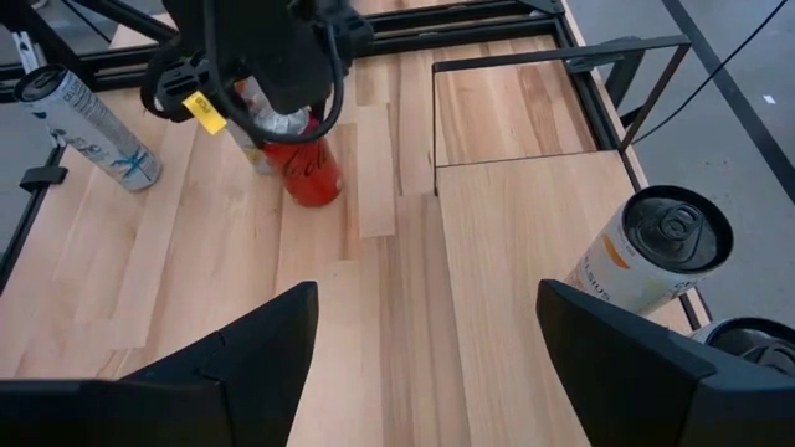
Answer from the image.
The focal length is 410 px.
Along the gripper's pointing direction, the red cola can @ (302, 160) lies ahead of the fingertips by 0.312 meters.
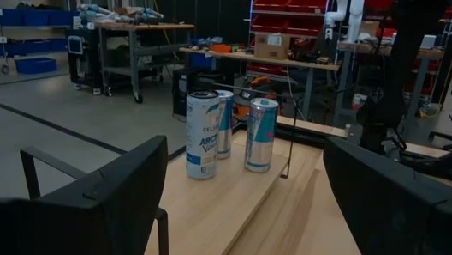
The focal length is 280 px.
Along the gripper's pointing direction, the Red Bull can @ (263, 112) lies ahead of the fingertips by 0.366 meters.
